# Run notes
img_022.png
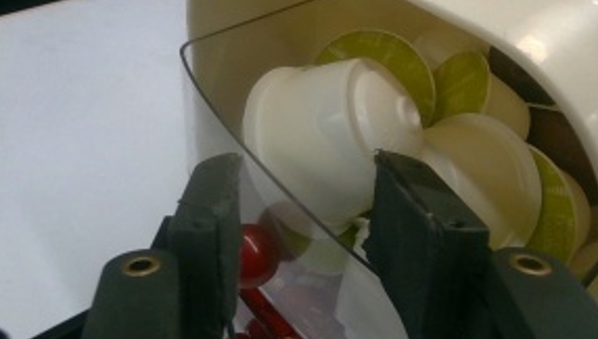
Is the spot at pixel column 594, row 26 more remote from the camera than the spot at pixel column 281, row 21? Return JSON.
{"answer": false}
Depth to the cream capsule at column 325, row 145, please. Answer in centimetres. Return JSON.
{"answer_cm": 10.5}
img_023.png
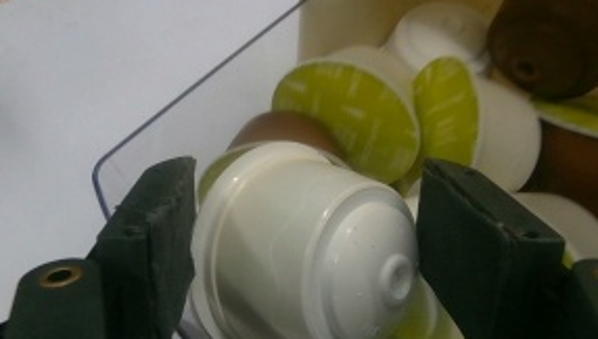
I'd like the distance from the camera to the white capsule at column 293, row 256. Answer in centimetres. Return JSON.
{"answer_cm": 8.1}
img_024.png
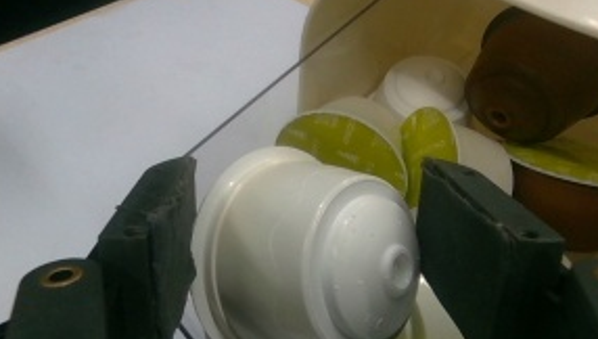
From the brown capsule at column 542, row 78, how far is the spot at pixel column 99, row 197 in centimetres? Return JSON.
{"answer_cm": 27.2}
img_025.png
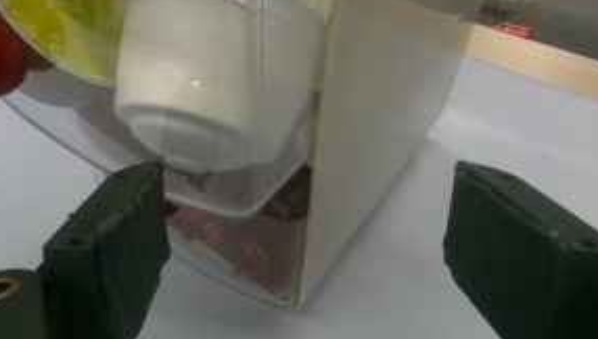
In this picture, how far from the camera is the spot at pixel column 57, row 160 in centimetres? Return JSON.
{"answer_cm": 25.8}
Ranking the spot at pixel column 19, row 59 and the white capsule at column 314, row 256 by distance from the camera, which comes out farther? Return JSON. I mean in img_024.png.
{"answer": "spot at pixel column 19, row 59"}
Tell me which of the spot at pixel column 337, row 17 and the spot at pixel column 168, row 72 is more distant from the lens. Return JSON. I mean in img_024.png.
{"answer": "spot at pixel column 168, row 72"}
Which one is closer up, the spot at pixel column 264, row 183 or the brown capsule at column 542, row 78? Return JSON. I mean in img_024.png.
{"answer": "spot at pixel column 264, row 183"}
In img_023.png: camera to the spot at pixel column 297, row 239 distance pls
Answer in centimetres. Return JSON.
{"answer_cm": 8.2}
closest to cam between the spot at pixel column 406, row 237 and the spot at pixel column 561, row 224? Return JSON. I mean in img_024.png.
{"answer": "spot at pixel column 406, row 237"}
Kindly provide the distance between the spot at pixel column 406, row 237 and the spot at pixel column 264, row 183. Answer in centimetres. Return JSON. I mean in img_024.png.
{"answer_cm": 3.0}
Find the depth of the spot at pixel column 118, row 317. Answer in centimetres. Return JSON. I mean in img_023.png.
{"answer_cm": 6.8}
